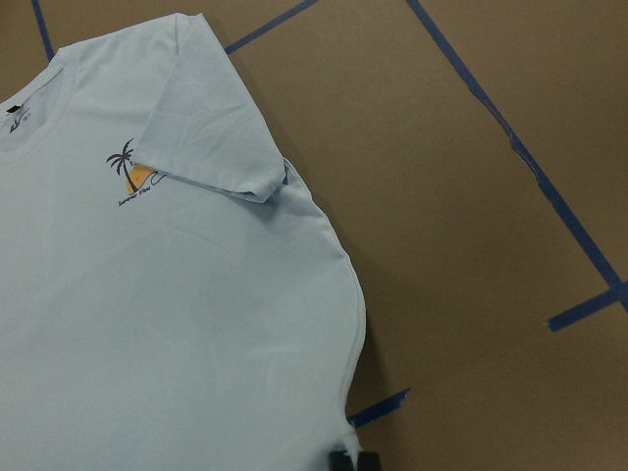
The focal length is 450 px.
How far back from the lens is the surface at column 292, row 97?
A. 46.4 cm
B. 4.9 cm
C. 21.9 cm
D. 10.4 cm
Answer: A. 46.4 cm
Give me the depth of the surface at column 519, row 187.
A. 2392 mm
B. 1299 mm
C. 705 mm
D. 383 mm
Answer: D. 383 mm
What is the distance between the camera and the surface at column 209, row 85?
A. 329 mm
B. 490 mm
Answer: B. 490 mm
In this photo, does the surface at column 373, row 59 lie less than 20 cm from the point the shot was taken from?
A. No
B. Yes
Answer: A. No
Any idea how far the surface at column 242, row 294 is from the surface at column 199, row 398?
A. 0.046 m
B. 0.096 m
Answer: B. 0.096 m
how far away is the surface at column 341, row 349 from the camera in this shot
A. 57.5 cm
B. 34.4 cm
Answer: B. 34.4 cm
